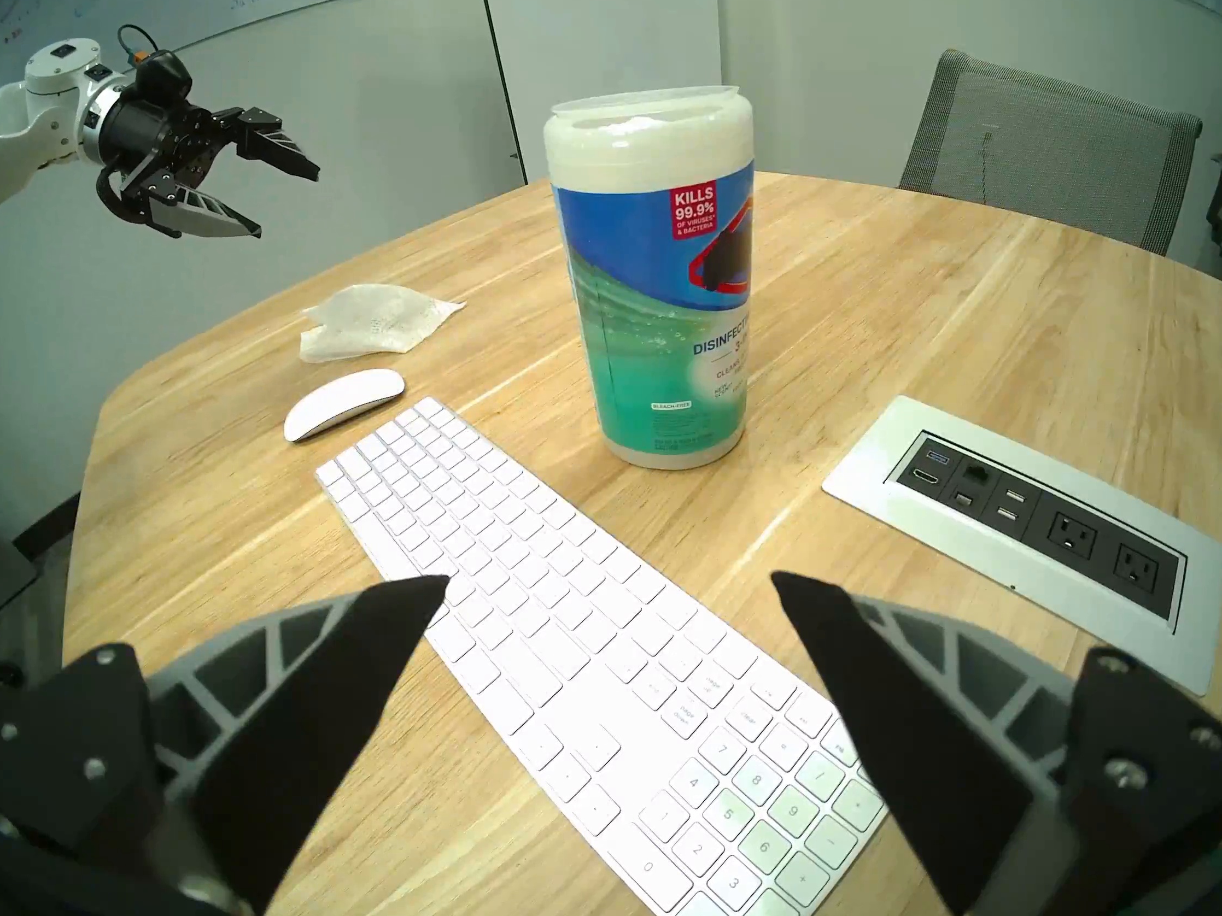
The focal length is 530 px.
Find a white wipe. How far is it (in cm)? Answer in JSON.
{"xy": [365, 317], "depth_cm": 56.6}
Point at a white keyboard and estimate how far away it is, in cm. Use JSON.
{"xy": [695, 762], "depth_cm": 21.9}
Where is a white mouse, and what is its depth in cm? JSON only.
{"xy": [355, 393], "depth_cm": 46.2}
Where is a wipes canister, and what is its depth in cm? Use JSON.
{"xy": [652, 167], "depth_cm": 23.0}
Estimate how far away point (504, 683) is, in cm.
25.8
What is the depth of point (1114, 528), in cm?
27.1
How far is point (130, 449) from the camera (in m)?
0.49
